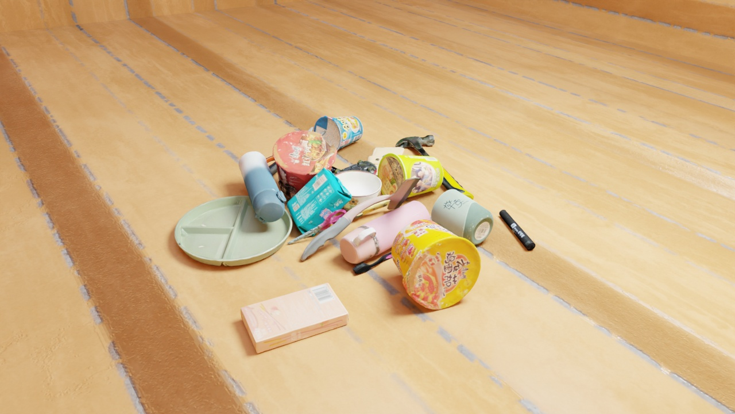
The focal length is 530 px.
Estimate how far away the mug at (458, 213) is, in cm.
107.6
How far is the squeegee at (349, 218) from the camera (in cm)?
102.8
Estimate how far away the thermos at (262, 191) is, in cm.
111.7
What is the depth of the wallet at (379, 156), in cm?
131.9
